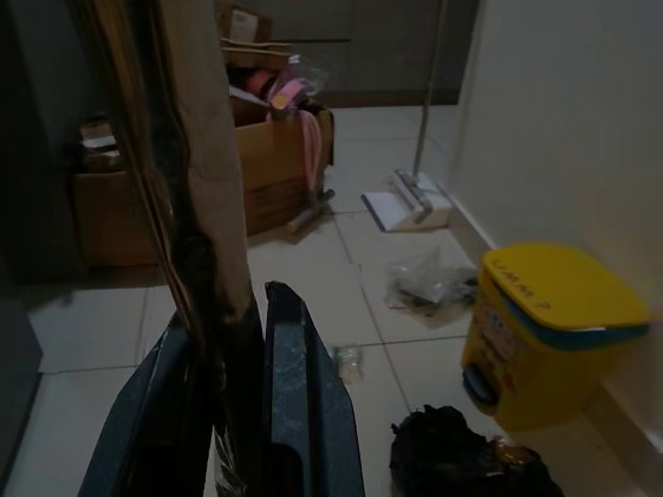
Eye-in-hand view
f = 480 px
Please work out how wide the yellow bin located at (553, 334) is. (in centimetres)
26.3
What's the camera's distance to the yellow bin located at (553, 334) in centimetres?
72.9
What's the camera depth reading for the black bag located at (481, 482) in centimetres?
73.9
